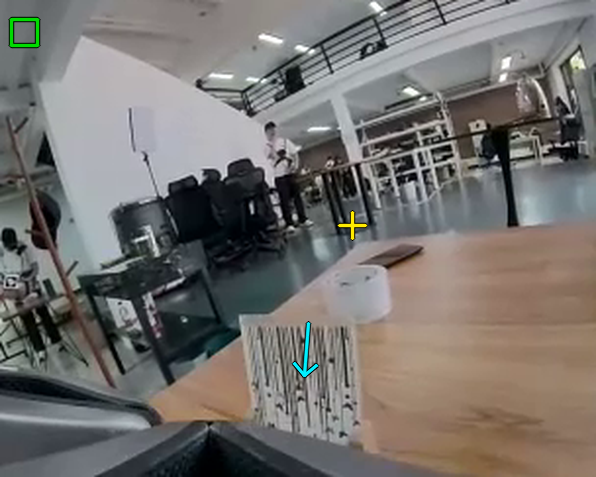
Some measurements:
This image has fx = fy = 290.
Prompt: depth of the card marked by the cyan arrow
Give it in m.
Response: 0.20

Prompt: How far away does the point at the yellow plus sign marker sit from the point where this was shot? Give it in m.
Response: 3.90

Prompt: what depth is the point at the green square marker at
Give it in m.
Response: 1.45

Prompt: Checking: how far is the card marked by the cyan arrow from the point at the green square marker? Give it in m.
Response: 2.96

